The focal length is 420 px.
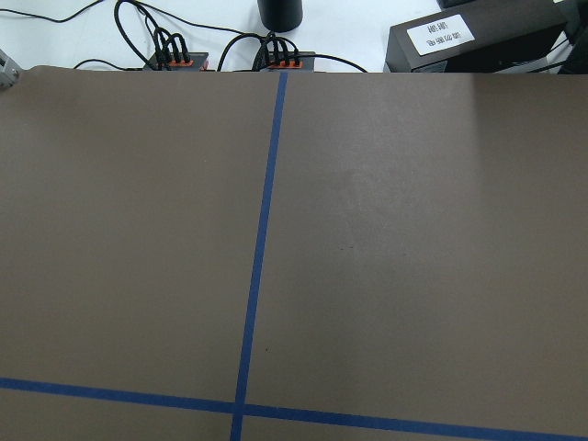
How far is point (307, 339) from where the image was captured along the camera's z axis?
429 mm

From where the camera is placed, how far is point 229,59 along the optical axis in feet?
2.276

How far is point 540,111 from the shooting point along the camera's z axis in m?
0.495

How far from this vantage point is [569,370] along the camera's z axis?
0.397 m

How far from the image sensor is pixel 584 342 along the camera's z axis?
1.327 ft

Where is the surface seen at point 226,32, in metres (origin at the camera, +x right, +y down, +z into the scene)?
(-0.115, -0.316, 0.718)

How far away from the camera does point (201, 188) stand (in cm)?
50.0

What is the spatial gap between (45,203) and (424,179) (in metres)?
0.451

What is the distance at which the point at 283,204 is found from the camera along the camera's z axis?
484 mm

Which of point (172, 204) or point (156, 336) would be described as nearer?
point (156, 336)

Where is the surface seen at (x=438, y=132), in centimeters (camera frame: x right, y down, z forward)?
(17.0, -10.1, 49.7)

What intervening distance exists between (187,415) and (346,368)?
162 mm

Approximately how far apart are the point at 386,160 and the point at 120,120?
1.113 feet

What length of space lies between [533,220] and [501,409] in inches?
7.69

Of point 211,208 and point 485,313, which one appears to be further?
point 211,208

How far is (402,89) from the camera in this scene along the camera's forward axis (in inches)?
20.59

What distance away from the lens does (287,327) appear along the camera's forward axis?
43.5cm

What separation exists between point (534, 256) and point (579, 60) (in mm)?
332

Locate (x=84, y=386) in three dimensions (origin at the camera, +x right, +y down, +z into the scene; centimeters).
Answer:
(-21.4, 17.1, 43.3)

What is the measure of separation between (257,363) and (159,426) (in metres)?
0.112

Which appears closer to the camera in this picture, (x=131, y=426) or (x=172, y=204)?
(x=131, y=426)
